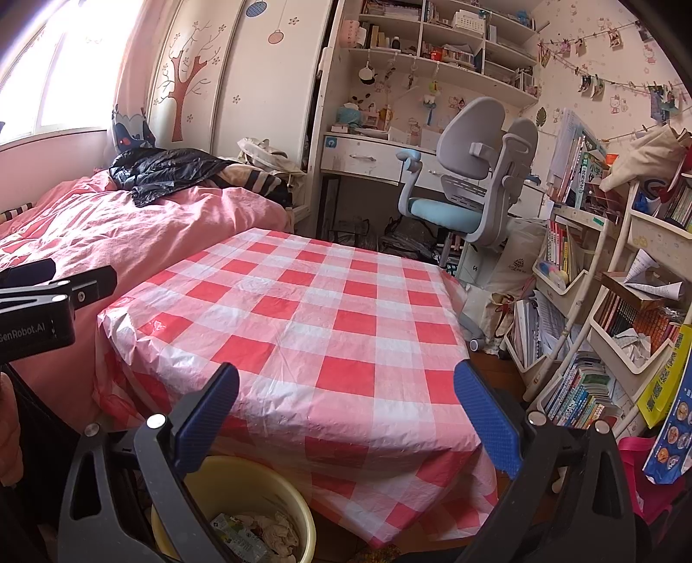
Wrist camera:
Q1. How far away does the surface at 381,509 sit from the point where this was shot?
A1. Roughly 0.245 meters.

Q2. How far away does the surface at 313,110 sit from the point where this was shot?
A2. Roughly 1.110 meters.

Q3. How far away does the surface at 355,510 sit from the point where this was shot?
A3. Roughly 0.269 meters.

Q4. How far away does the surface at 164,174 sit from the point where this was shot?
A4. Roughly 0.751 meters.

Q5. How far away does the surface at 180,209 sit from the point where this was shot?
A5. Roughly 0.578 meters.

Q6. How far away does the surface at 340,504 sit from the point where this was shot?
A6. Roughly 0.281 meters.

